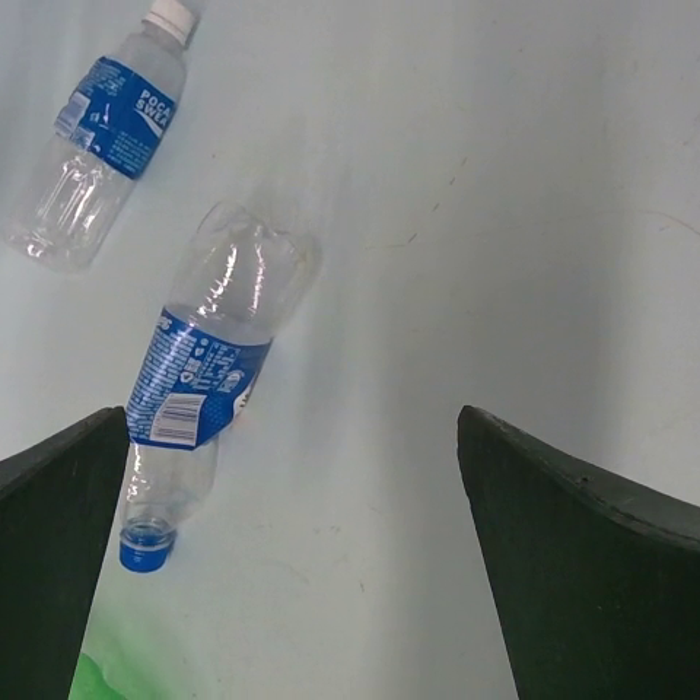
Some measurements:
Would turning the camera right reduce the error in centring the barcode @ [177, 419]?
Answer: no
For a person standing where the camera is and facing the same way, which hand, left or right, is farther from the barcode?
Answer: right
